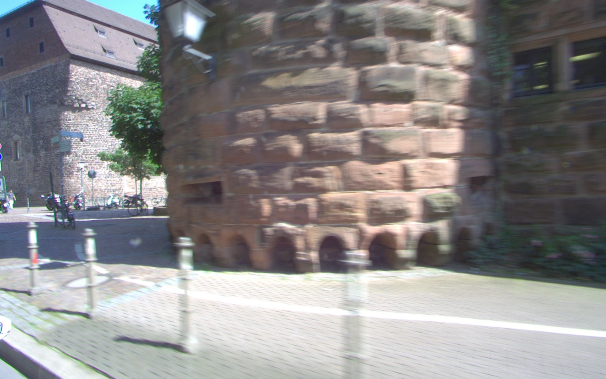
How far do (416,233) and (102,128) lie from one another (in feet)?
123

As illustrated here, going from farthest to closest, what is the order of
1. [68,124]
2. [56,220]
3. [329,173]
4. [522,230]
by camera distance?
[68,124] → [56,220] → [522,230] → [329,173]

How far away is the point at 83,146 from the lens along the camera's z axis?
108 ft

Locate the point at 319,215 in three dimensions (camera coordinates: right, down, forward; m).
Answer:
(0.23, 0.35, 4.59)

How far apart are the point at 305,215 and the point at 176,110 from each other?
3014 millimetres

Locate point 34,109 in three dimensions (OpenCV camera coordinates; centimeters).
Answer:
(-2881, -828, 3462)

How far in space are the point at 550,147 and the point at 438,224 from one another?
2.65 m

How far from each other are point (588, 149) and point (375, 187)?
3777mm

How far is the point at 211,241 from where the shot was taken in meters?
5.70

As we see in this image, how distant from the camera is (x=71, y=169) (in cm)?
3250

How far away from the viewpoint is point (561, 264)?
4593 millimetres

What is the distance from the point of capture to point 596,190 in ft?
17.5

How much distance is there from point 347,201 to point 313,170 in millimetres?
634

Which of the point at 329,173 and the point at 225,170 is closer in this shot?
the point at 329,173

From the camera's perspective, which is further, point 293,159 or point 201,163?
point 201,163

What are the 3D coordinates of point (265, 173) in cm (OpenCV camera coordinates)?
(-55, -22, 468)

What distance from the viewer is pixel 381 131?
453cm

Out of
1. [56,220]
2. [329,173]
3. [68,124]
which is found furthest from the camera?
[68,124]

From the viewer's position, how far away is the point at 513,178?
5.91 m

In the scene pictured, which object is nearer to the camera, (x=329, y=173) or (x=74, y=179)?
(x=329, y=173)

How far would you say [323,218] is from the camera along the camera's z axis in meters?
4.56

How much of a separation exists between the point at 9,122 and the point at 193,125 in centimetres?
4498

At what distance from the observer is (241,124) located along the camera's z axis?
4.76m
